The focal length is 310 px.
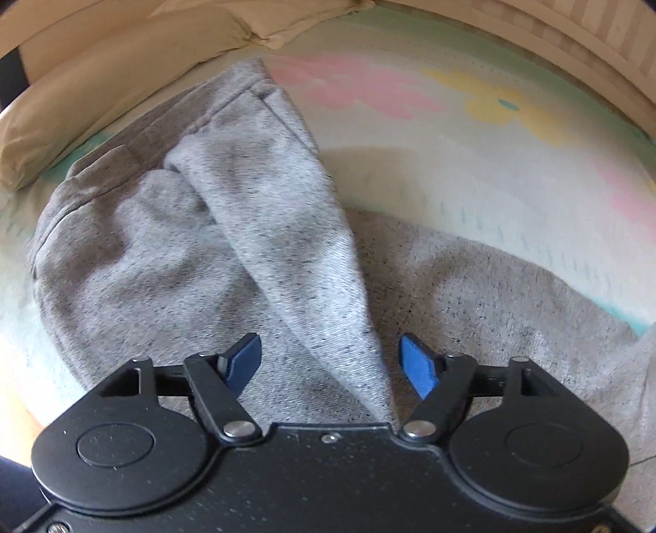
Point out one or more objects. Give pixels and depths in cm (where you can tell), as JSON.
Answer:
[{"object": "pale bedspread", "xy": [451, 134], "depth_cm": 32.8}, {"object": "cream pillow", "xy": [94, 81]}, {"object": "grey sweatpants", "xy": [135, 254]}]

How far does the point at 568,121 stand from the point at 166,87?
2.622 ft

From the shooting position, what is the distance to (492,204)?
256 millimetres

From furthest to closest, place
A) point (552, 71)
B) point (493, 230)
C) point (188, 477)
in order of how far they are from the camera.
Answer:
point (552, 71) > point (493, 230) > point (188, 477)

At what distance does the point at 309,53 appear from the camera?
467 millimetres

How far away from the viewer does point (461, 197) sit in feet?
0.836

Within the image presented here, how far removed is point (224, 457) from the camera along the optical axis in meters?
0.051

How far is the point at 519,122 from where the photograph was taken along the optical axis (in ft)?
1.317

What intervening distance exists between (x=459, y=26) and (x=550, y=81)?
1.294 ft

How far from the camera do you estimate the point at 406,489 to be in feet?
0.147

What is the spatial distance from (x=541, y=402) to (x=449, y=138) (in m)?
0.332

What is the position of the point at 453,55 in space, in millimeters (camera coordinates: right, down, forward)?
(304, -537, 581)

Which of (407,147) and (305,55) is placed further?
(305,55)

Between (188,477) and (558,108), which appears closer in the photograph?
(188,477)

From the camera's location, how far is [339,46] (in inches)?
19.89

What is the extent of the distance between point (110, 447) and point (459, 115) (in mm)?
475

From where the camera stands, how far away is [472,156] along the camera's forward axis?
0.304m

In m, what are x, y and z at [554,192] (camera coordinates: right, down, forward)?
(0.273, -0.096, 0.293)
